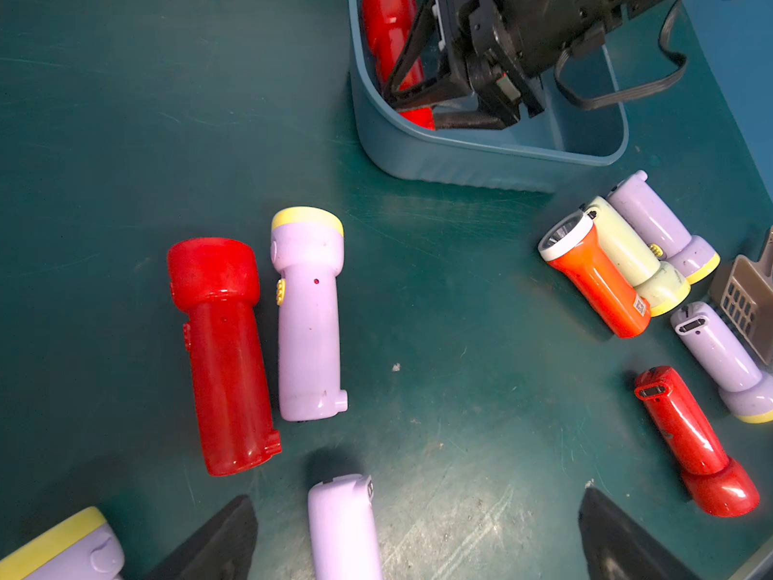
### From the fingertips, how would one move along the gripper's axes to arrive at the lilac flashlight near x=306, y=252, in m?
0.064 meters to the left, then 0.027 meters up, then 0.119 meters forward

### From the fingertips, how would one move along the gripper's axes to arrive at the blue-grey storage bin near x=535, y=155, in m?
0.087 meters to the right, then 0.070 meters up, then 0.196 meters forward

